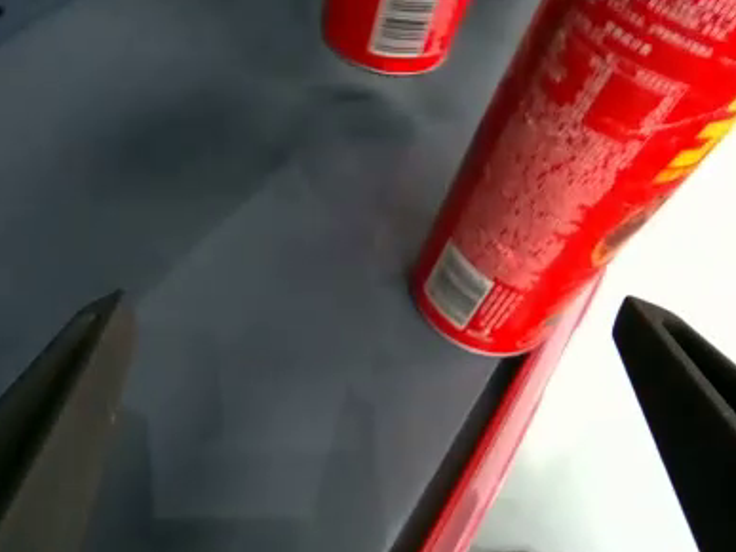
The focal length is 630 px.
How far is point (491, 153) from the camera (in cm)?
20.1
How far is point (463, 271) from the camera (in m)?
0.237
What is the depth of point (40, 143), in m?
0.284
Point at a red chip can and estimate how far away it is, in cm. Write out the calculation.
Pixel: (581, 172)
Edge pixels: (520, 47), (675, 189)
Size in the image = √((675 - 520)² + (189 - 47)²) = 210 px
Actual size ≈ 6.2 cm
Distance = focal length × actual size / size in the image = 630 × 6.2 / 210 = 18.6 cm
